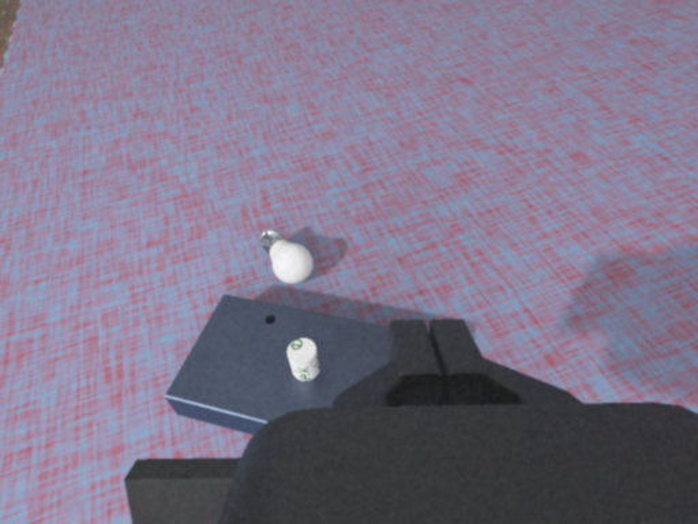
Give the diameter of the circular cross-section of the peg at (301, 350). about 1.2 cm
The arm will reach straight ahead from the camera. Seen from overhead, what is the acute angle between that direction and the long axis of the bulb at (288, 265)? about 32°
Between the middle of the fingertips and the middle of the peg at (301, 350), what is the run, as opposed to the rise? about 5.6 cm
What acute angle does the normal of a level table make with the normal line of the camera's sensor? about 43°
